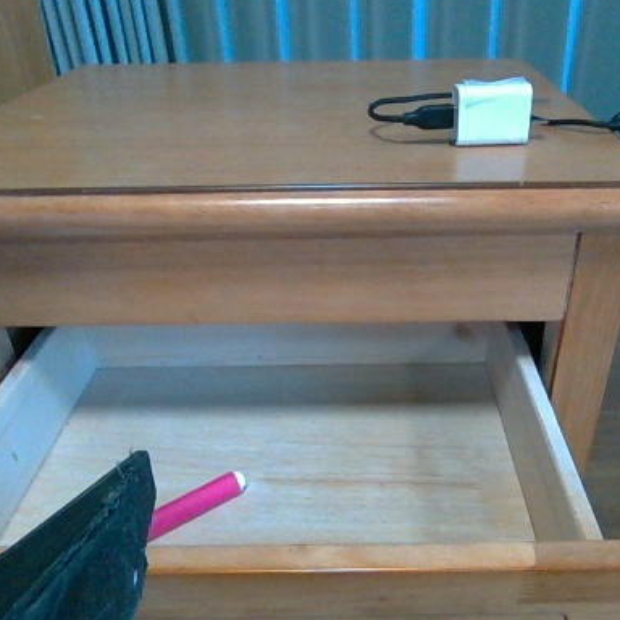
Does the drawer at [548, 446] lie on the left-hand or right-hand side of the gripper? right
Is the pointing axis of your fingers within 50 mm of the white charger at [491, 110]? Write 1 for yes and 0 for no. 0
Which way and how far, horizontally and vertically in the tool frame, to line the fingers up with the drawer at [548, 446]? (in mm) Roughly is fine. right: 102 mm; down: 174 mm
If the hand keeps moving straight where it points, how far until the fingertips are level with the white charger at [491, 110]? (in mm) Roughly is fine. about 341 mm
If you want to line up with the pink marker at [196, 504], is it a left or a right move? left
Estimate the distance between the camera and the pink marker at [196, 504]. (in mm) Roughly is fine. about 402 mm
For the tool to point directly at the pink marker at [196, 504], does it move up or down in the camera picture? down
